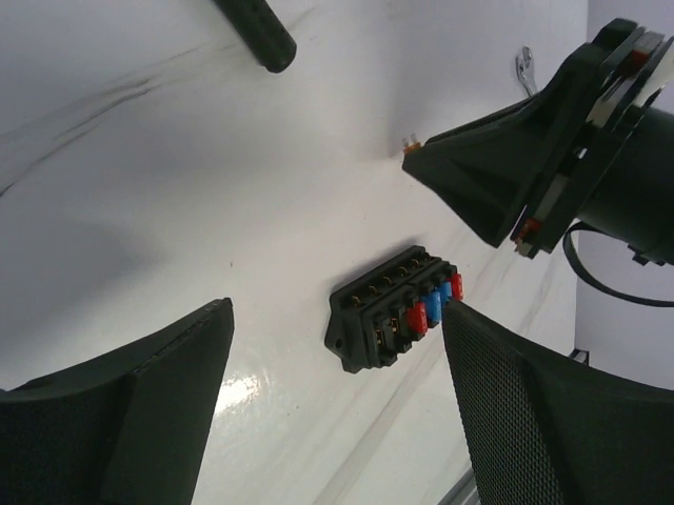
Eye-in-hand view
Query: Which one is deeper in the image, the surface at <26, 277> or the box at <392, 311>?
[1] the surface at <26, 277>
[2] the box at <392, 311>
Result: [2] the box at <392, 311>
Query: Between the box at <392, 311> and the surface at <530, 310>, what's the distance?
[1] 33.3 centimetres
[2] 67.1 centimetres
Result: [1] 33.3 centimetres
Query: Looking at this photo, what's the depth of the surface at <495, 93>?
[1] 70.2 centimetres
[2] 38.3 centimetres
Result: [2] 38.3 centimetres
Query: Depth-wise, how much farther is the surface at <312, 370> than the surface at <613, 160>?
[1] 16.6 centimetres
[2] 3.5 centimetres
[3] 7.6 centimetres
Result: [3] 7.6 centimetres
Query: What's the depth to the surface at <530, 310>?
[1] 19.9 centimetres
[2] 31.5 centimetres
[3] 50.0 centimetres
Result: [3] 50.0 centimetres
Query: Which lies at a shorter distance from the camera: the surface at <314, 280> or the surface at <165, 157>?
[1] the surface at <314, 280>
[2] the surface at <165, 157>
Result: [2] the surface at <165, 157>
Query: How far apart, point to point, are the surface at <495, 93> and the surface at <165, 157>?
[1] 17.6 centimetres
[2] 9.5 centimetres
[3] 60.5 centimetres
[4] 32.6 centimetres
Result: [4] 32.6 centimetres
Query: What's the straight distance from the surface at <314, 280> over to the surface at <312, 370>?
[1] 18.1 centimetres
[2] 9.7 centimetres
[3] 5.2 centimetres
[4] 33.6 centimetres
Result: [3] 5.2 centimetres
